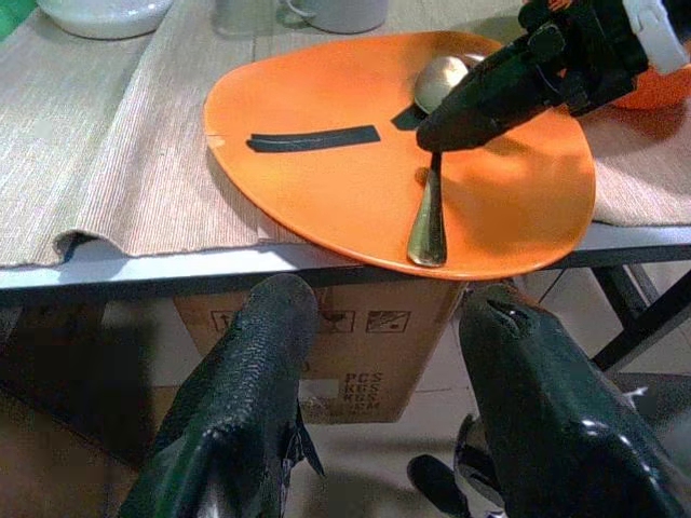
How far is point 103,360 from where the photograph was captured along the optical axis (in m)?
0.86

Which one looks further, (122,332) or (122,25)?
(122,332)

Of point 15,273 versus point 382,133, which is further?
point 382,133

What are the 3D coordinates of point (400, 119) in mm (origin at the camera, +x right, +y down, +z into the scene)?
(31, -91, 277)

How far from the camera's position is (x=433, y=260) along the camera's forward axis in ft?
0.67

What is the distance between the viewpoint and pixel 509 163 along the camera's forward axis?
0.26 meters

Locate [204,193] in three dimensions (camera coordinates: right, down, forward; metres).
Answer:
(-0.079, -0.037, 0.235)

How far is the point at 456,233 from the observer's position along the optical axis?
22.3 cm

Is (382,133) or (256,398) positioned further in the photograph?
(382,133)

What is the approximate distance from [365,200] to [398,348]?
38.9 centimetres

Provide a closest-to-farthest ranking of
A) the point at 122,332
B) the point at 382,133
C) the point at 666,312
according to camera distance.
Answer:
the point at 382,133 → the point at 666,312 → the point at 122,332

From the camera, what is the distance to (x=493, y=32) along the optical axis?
1.219 ft

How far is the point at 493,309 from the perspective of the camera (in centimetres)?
8.5

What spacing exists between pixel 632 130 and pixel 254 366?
0.32 m

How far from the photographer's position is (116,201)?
22.2 centimetres

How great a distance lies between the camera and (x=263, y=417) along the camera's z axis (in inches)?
2.43

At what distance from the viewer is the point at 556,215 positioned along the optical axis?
0.23m

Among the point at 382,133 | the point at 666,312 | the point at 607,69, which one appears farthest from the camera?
the point at 666,312

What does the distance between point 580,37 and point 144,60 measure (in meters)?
0.26

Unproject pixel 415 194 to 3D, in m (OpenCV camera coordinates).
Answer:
(0.035, -0.036, 0.238)

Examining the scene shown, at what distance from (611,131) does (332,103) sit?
187mm

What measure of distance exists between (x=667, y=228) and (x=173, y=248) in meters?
0.27

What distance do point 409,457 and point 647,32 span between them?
31.57 inches
